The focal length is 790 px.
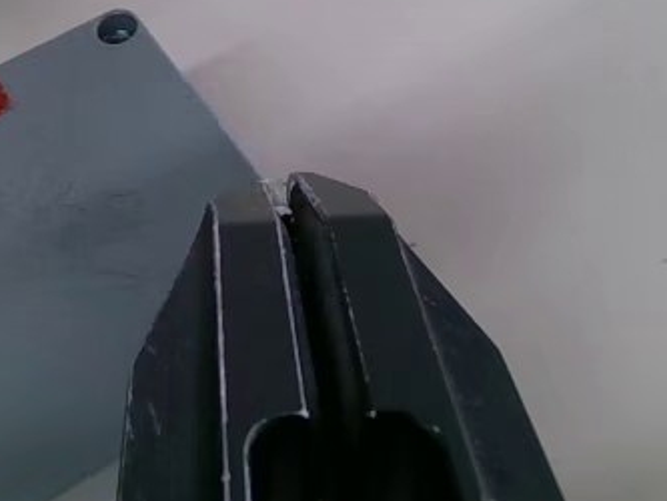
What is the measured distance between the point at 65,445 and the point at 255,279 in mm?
51

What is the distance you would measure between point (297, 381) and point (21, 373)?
0.207 feet

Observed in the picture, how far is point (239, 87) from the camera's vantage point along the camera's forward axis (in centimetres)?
20.0

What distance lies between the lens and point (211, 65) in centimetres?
20.3

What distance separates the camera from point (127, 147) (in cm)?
13.0

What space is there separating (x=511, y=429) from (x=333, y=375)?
0.047 ft

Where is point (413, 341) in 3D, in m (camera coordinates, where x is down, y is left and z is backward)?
(0.007, -0.006, -0.068)

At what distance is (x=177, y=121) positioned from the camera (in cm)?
13.3

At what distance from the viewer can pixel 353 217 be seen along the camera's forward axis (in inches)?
3.14

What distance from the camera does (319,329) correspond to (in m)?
0.072

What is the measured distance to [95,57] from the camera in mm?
139

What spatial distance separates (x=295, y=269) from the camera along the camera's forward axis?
0.076m

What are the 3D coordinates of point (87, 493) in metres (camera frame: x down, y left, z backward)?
(0.035, 0.035, -0.111)

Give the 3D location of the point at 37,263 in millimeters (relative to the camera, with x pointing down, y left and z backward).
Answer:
(2, 46, -119)

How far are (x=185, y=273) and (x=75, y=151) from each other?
0.199 feet

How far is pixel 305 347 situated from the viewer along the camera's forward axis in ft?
0.220

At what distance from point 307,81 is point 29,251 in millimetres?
102

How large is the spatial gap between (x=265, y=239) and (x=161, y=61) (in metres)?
0.073
